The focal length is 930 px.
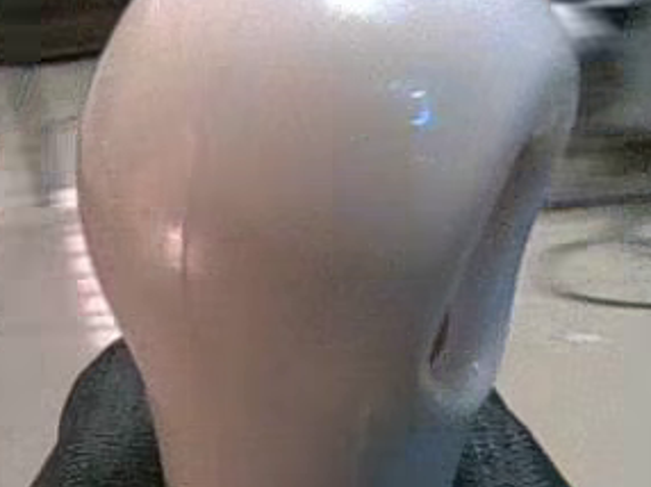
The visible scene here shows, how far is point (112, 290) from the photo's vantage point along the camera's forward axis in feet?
0.19

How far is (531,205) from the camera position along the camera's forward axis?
0.07m

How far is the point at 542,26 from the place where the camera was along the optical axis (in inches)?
2.67

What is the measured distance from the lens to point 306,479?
5.6 centimetres
